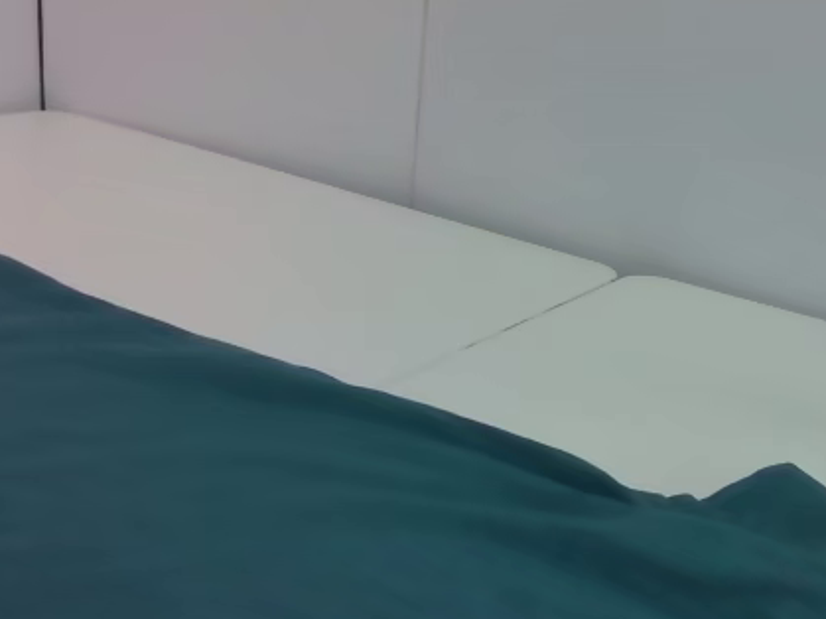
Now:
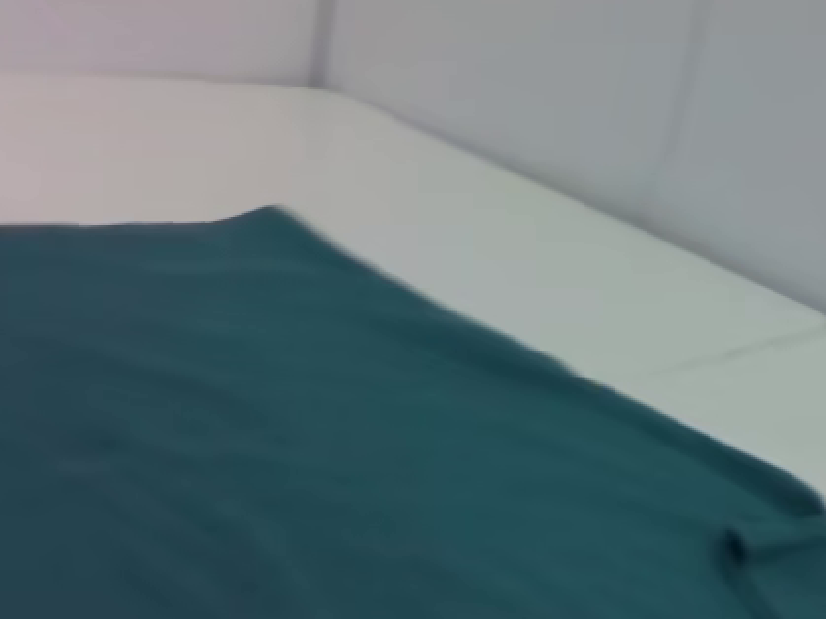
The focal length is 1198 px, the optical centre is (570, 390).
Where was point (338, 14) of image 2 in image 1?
[52, 28]
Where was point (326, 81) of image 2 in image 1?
[50, 105]
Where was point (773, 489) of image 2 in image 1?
[559, 469]
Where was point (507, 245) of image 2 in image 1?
[267, 251]
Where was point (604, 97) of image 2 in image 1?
[349, 78]
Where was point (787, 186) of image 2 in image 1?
[549, 143]
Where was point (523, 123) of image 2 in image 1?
[272, 116]
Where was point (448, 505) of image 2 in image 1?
[206, 559]
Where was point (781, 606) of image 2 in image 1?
[573, 594]
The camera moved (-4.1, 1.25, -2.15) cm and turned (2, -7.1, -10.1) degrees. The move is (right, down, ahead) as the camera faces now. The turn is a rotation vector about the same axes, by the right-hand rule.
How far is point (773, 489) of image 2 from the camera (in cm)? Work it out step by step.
Match in image 1: (559, 469)
Lens distortion: small
Without the rotation = (559, 469) rotated by (-2, 7.1, 10.1) degrees = (690, 521)
Parallax in x = 690 − 773 = -83 px
Pixels from centre = 690 − 570 = 120 px
Depth = (focal length × move right − pixels from centre × move ahead) ÷ parallax = (1198 × (-4.1) − 120 × (-2.15)) ÷ (-83) = (-4911.8 − (-258)) ÷ (-83) = -4653.8 ÷ (-83) = 56.1 cm
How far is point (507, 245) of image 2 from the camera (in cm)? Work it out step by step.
Match in image 1: (267, 251)
Lens distortion: small
Without the rotation = (267, 251) rotated by (-2, 7.1, 10.1) degrees = (446, 259)
Parallax in x = 446 − 507 = -61 px
Pixels from centre = 446 − 570 = -124 px
Depth = (focal length × move right − pixels from centre × move ahead) ÷ parallax = (1198 × (-4.1) − (-124) × (-2.15)) ÷ (-61) = (-4911.8 − 266.6) ÷ (-61) = -5178.4 ÷ (-61) = 84.9 cm
